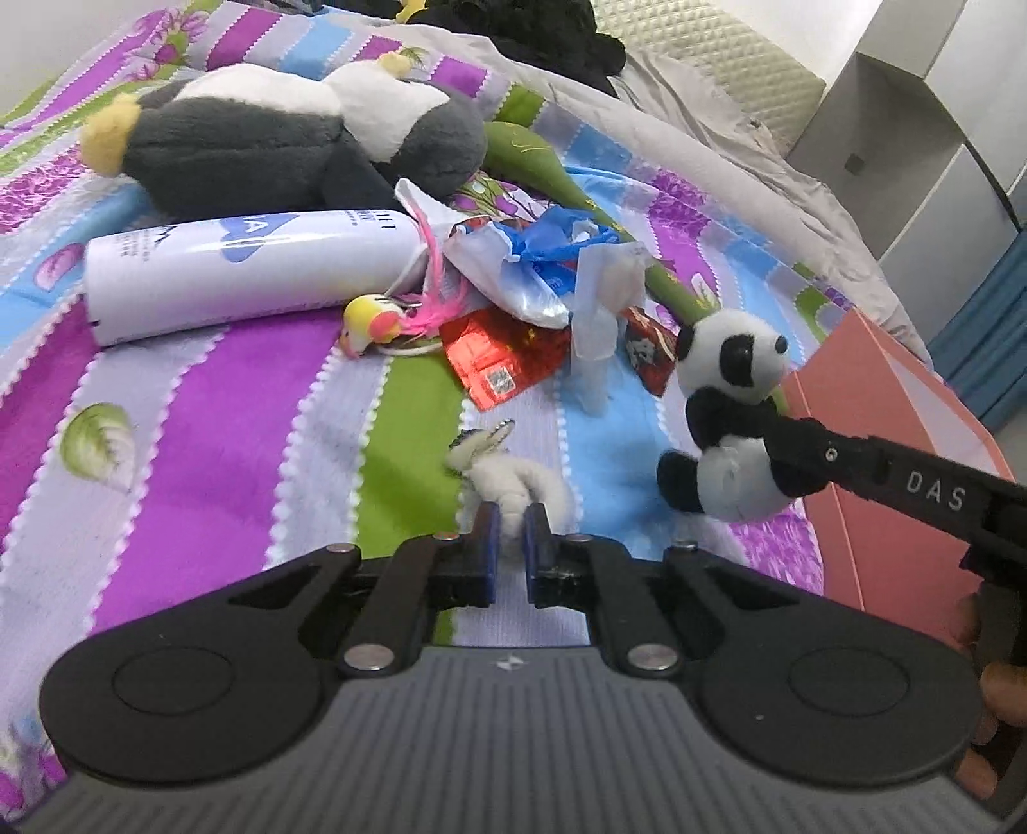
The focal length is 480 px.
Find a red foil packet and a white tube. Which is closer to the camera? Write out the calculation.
Red foil packet: at (497, 354), depth ≈ 28.6 cm
White tube: at (165, 279), depth ≈ 18.6 cm
Comparison: 18.6 < 28.6
Closer: white tube
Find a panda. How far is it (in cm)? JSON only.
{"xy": [732, 357], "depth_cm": 20.6}
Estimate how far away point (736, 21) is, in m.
1.24
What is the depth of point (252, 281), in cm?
21.9
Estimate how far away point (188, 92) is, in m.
0.21
